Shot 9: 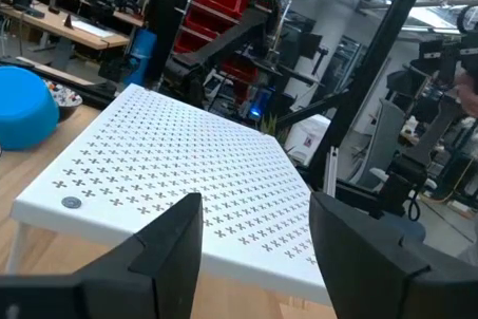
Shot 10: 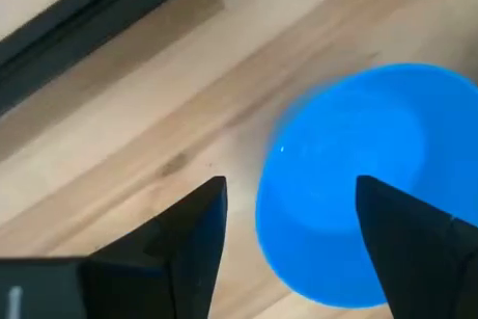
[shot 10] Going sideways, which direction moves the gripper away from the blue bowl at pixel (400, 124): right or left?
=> left
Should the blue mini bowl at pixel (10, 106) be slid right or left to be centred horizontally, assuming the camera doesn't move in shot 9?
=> right
